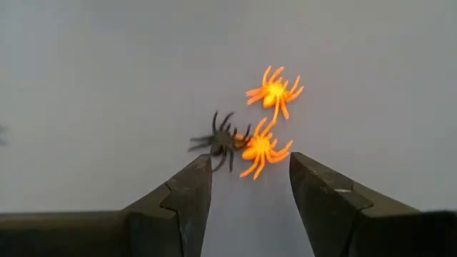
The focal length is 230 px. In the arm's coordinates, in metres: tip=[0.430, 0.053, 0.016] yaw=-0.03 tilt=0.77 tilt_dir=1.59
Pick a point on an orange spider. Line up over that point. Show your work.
Orange spider: pixel (262, 149)
Where the gripper would land: (248, 174)
Offset right in the picture ~ 0.009 m
Offset up in the picture ~ 0.013 m
Picture right, in the arm's axes = (cos(yaw), sin(yaw)) = (cos(-0.03), sin(-0.03)) = (1.000, -0.030)
Picture up, in the arm's axes = (-sin(yaw), cos(yaw)) = (0.030, 1.000)
Move = offset right * picture right + offset up * picture up = 0.009 * (1.000, -0.030) + 0.013 * (0.030, 1.000) = (0.009, 0.013) m
New position = tip + move = (0.430, 0.053) + (0.009, 0.013) = (0.439, 0.066) m
Length of the move = sqrt(0.009**2 + 0.013**2) = 0.016 m
Lined up before moving (within 0.02 m)? 0.016 < 0.02, so yes
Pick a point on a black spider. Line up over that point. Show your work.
Black spider: pixel (219, 140)
Where the gripper would land: (248, 174)
Offset right in the picture ~ -0.016 m
Offset up in the picture ~ 0.020 m
Picture right, in the arm's axes = (cos(yaw), sin(yaw)) = (cos(-0.03), sin(-0.03)) = (1.000, -0.030)
Picture up, in the arm's axes = (-sin(yaw), cos(yaw)) = (0.030, 1.000)
Move = offset right * picture right + offset up * picture up = -0.016 * (1.000, -0.030) + 0.020 * (0.030, 1.000) = (-0.015, 0.020) m
New position = tip + move = (0.430, 0.053) + (-0.015, 0.020) = (0.415, 0.073) m
Length of the move = sqrt((-0.015)**2 + 0.020**2) = 0.025 m
Lined up before moving (within 0.02 m)? 0.025 >= 0.02, so no
